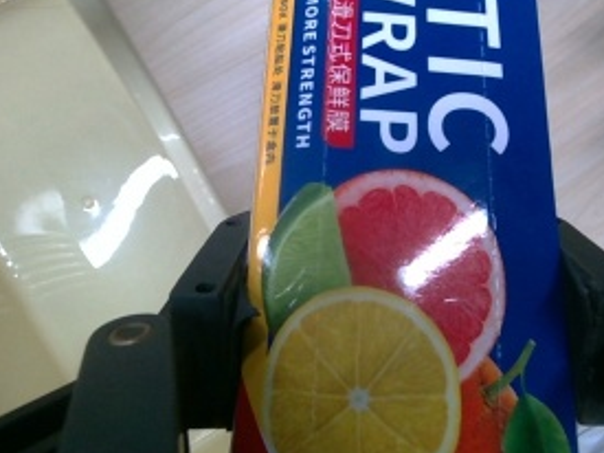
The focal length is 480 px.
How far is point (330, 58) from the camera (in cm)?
9.5
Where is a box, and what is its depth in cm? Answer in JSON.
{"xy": [405, 291], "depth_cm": 8.4}
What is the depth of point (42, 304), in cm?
31.3
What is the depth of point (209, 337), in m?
0.076
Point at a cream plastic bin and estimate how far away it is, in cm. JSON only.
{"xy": [49, 212], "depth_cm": 31.7}
